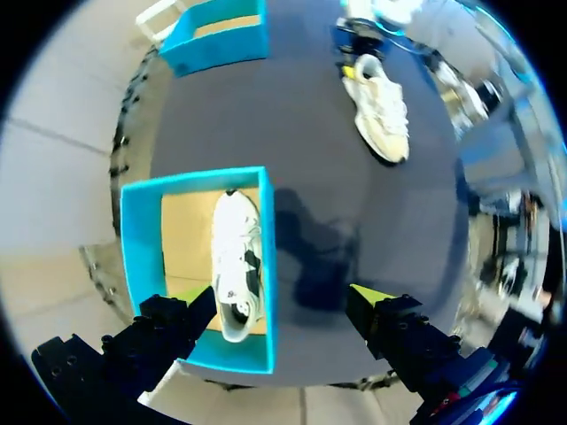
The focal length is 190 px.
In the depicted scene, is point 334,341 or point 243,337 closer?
point 243,337

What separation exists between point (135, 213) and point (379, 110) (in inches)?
22.64

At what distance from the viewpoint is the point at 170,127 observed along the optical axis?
0.42m

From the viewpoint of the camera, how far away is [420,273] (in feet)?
1.29

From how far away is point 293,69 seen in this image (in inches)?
16.12

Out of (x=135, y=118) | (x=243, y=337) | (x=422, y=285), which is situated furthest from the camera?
(x=135, y=118)

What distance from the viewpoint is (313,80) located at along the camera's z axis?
0.41 metres

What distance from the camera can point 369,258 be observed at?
398 mm

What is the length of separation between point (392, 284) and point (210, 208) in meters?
0.48

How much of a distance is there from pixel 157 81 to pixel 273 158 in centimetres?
55.2

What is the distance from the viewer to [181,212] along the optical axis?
404 millimetres

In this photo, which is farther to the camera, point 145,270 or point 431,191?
point 431,191

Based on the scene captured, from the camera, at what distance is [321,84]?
407 millimetres

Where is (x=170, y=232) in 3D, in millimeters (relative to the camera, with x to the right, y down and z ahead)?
(-275, 39, 404)

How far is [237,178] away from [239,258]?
0.455 ft

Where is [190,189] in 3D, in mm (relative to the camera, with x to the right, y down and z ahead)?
(-189, -58, 355)

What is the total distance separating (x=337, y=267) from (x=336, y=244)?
0.05m

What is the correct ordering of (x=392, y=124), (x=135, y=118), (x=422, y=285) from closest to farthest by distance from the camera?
(x=392, y=124) → (x=422, y=285) → (x=135, y=118)

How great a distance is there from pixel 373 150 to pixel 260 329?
1.700 ft

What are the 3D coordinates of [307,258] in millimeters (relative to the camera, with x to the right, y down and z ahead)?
(57, 93, 402)

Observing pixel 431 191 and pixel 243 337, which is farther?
pixel 431 191

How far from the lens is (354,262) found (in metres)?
0.40

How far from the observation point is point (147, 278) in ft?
1.10
